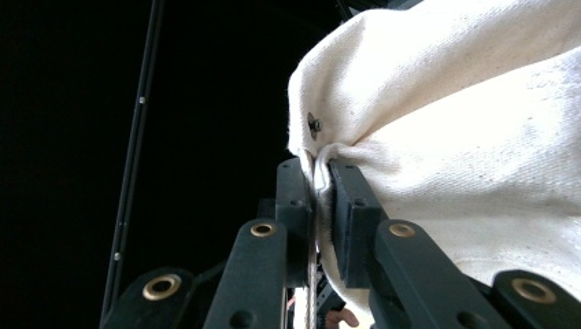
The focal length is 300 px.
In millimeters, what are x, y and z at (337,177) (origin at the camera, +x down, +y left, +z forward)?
(4, -15, 94)

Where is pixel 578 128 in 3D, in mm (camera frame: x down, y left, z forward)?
(-13, -103, 105)

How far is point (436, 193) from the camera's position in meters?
0.126

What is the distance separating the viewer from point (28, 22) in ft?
2.948

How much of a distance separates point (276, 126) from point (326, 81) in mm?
1207

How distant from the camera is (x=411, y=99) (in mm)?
131

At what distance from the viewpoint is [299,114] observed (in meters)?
0.107

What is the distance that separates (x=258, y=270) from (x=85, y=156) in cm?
111.5

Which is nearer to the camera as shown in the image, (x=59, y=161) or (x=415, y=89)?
(x=415, y=89)

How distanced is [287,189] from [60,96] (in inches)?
44.53

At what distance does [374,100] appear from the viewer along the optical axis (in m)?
0.123

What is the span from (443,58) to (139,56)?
1142 mm

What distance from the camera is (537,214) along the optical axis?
129 millimetres

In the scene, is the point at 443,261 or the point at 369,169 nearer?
the point at 443,261

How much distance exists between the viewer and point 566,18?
4.06 inches

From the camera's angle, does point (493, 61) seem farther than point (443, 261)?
Yes

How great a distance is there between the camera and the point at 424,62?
12.1 cm

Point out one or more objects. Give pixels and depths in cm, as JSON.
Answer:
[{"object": "cream fabric", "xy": [480, 137], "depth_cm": 12.4}]
